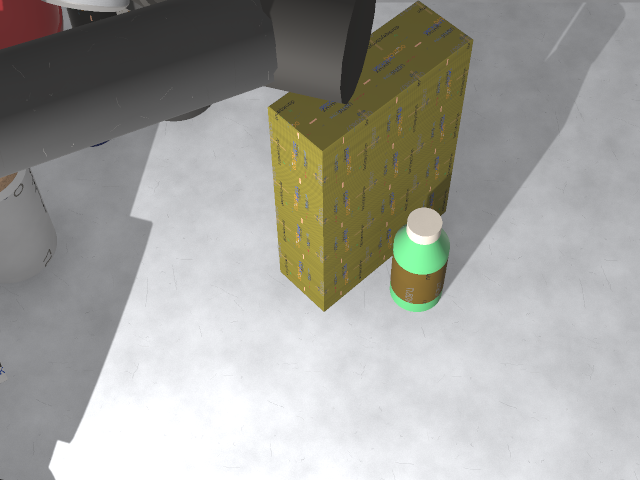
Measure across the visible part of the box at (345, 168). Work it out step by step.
Actual size: about 21.5 cm
Endpoints: (277, 225), (468, 67)
Apparent size = sqrt((468 - 277)^2 + (225 - 67)^2) = 248 px
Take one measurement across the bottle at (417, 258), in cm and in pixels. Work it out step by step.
Actual size: about 4.8 cm
Endpoints: (392, 256), (447, 262)
Apparent size = sqrt((447 - 392)^2 + (262 - 256)^2) = 55 px
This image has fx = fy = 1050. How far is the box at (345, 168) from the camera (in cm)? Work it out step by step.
Depth = focal length * actual size / apparent size = 1050 * 21.5 / 248 = 91.0 cm
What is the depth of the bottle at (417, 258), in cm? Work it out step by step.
Depth = focal length * actual size / apparent size = 1050 * 4.8 / 55 = 91.6 cm
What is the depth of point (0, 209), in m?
0.906
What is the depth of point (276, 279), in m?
1.004
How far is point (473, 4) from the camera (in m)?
1.201
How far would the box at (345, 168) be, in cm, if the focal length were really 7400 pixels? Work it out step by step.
Depth = focal length * actual size / apparent size = 7400 * 21.5 / 248 = 641.5 cm
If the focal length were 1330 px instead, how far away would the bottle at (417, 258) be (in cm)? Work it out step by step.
Depth = focal length * actual size / apparent size = 1330 * 4.8 / 55 = 116.1 cm
